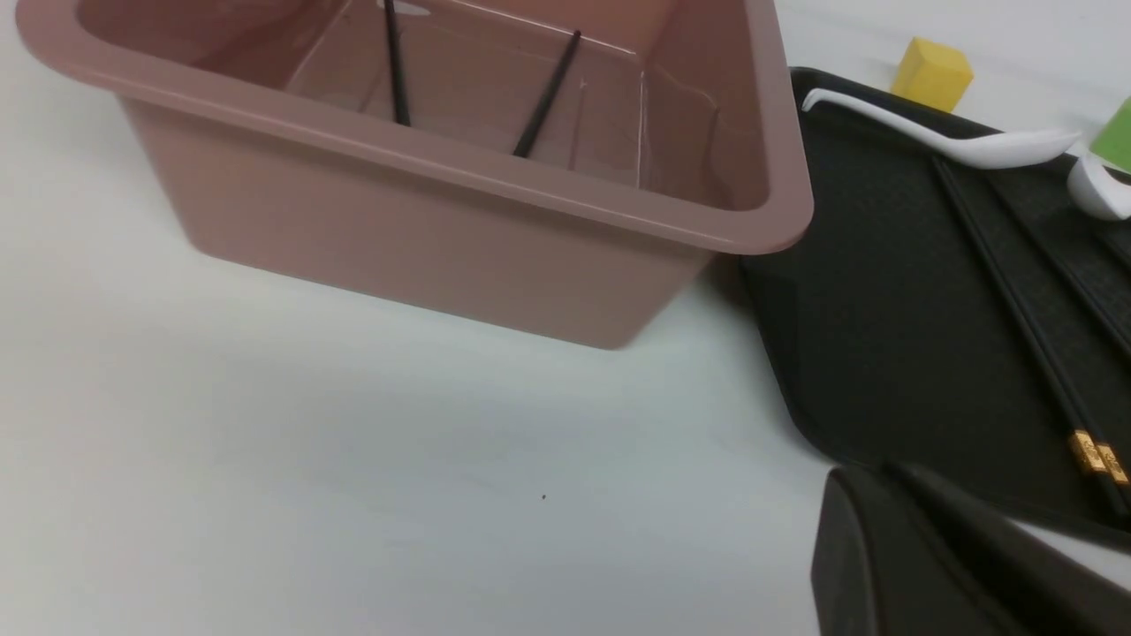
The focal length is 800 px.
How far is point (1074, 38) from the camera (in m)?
0.631
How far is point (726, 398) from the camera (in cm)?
30.1
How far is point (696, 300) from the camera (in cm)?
33.8
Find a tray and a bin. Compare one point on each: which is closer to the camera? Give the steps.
Tray: pixel (883, 336), depth ≈ 33.9 cm
Bin: pixel (398, 222), depth ≈ 24.1 cm
Compare the depths: 24.1 < 33.9
Answer: bin
